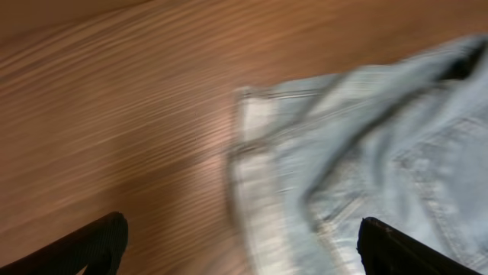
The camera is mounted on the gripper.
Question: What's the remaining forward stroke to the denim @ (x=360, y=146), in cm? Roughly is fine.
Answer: Close to 18 centimetres.

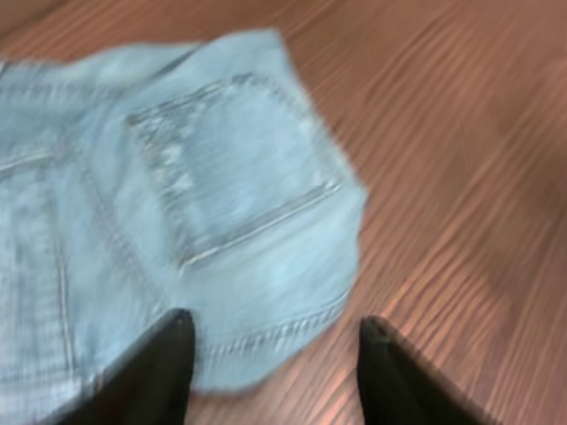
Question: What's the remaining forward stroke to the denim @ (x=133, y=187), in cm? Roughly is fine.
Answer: Close to 19 centimetres.

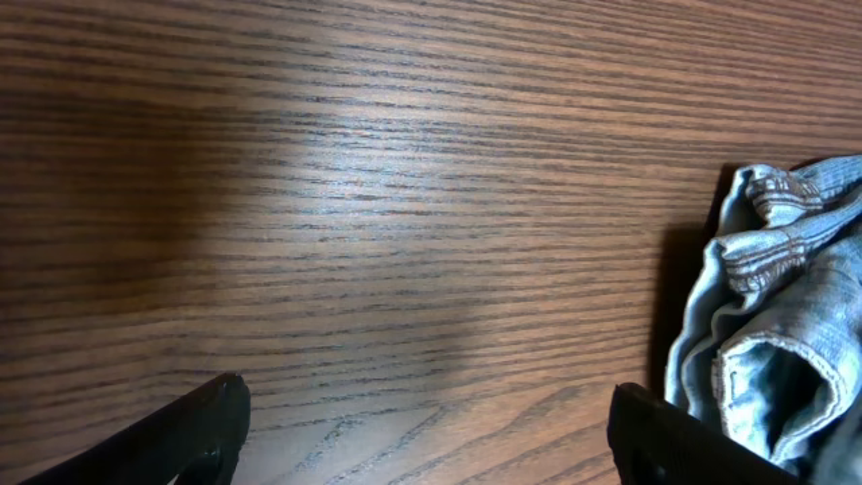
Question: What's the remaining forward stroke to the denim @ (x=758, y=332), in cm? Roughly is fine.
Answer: Close to 5 centimetres.

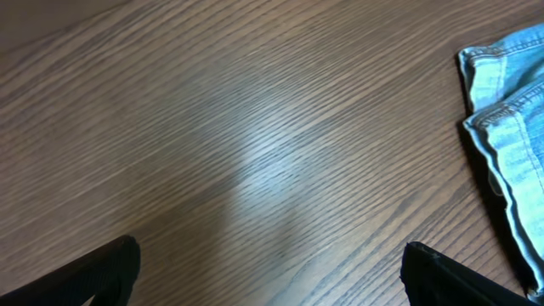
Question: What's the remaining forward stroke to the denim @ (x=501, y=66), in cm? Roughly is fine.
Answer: Close to 19 centimetres.

